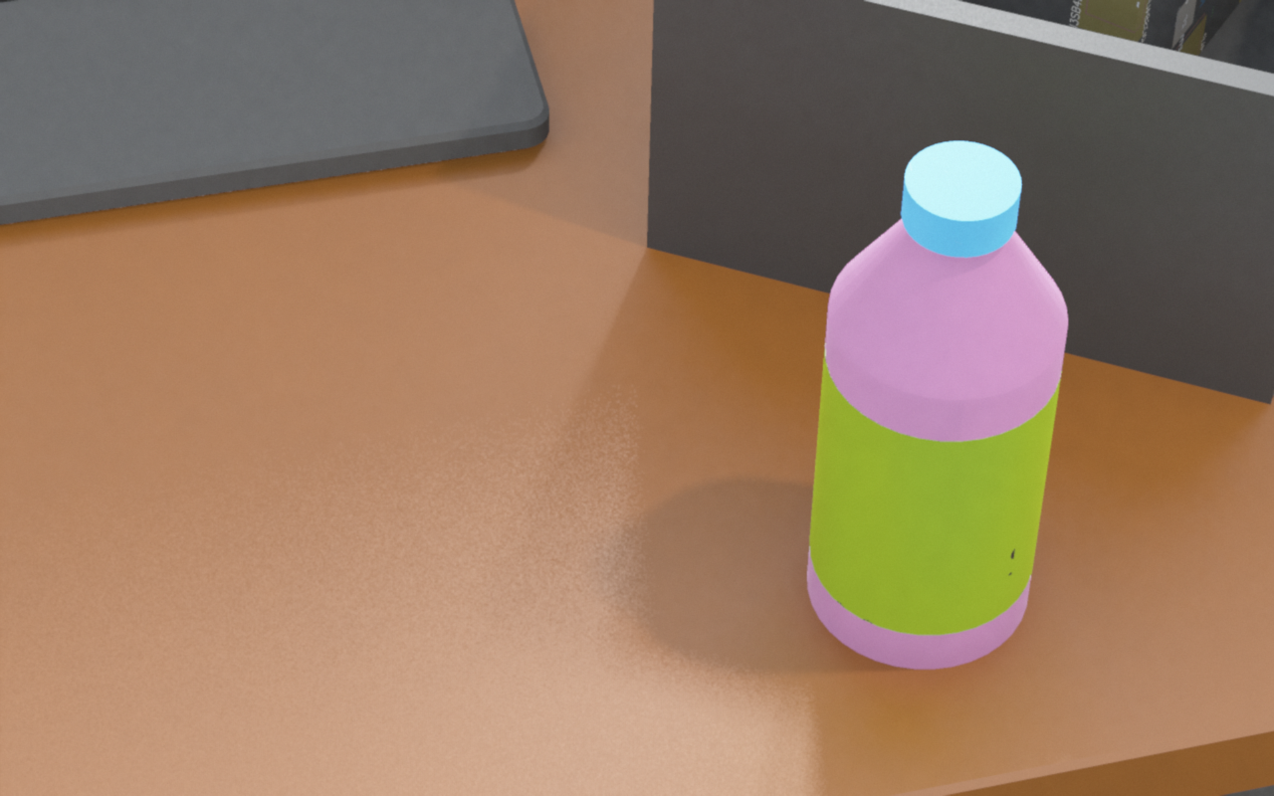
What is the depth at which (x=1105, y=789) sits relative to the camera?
3.349ft

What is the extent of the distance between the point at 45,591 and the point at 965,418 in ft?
0.91

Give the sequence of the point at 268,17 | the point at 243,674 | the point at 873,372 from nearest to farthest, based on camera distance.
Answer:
the point at 873,372
the point at 243,674
the point at 268,17

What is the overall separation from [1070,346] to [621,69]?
0.19 m

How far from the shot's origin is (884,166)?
109.0 cm

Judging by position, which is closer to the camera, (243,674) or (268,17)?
(243,674)

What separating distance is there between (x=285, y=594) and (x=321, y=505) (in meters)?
0.04

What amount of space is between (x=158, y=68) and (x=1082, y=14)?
0.979 ft

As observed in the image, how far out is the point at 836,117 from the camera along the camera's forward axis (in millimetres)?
1082

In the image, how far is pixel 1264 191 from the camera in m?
1.05

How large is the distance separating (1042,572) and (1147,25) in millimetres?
192

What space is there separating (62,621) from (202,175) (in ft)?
0.58

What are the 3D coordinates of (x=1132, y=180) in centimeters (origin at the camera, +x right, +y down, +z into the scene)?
(14.4, -6.3, 106.1)

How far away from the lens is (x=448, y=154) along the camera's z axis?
46.05 inches

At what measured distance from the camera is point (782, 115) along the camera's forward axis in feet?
3.57

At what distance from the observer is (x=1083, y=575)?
1057 mm

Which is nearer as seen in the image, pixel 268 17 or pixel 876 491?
pixel 876 491

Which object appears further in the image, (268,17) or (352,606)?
(268,17)

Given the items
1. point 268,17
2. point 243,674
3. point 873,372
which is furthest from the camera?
point 268,17

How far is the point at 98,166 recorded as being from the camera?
1151 millimetres

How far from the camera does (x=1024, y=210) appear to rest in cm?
108.3

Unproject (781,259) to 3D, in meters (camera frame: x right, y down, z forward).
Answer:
(0.045, -0.043, 1.131)

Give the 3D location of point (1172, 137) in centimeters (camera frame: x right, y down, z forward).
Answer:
(15.4, -7.5, 104.5)
